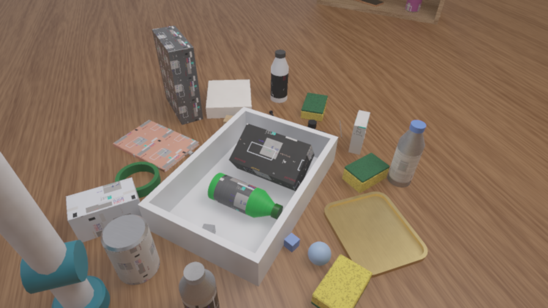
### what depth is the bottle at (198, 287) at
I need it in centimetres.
The camera sees the bottle at (198, 287) at a depth of 51.3 centimetres.

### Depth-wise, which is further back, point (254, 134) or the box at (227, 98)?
When point (254, 134) and the box at (227, 98) are compared by camera distance, the farther is the box at (227, 98).

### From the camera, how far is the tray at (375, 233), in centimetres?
The tray at (375, 233) appears at a camera distance of 71.3 centimetres.

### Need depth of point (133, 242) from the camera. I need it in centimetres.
Point (133, 242) is at a depth of 56.0 centimetres.

